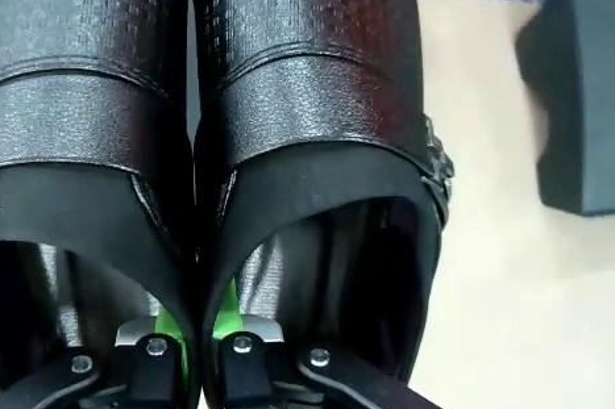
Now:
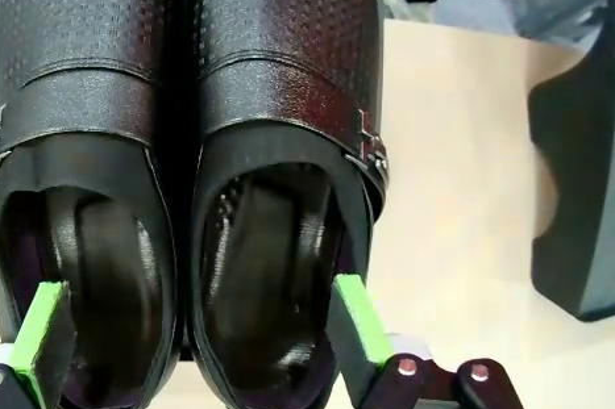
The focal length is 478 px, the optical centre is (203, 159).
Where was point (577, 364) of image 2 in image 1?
[598, 286]
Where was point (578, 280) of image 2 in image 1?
[577, 182]
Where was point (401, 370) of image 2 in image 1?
on the gripper
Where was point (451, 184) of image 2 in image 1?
[453, 114]
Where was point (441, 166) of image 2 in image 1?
[444, 99]
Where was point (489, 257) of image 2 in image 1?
[495, 176]
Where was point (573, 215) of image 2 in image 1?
[562, 128]
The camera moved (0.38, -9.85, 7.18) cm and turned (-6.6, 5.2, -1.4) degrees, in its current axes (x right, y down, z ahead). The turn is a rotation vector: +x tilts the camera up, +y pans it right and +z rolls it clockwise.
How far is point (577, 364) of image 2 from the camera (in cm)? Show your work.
Same point in image 1: (598, 286)
Lens distortion: too large to triangulate
Depth ≈ 31.1 cm
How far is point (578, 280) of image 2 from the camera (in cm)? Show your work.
Same point in image 1: (577, 182)
Lens distortion: too large to triangulate
Depth ≈ 26.2 cm
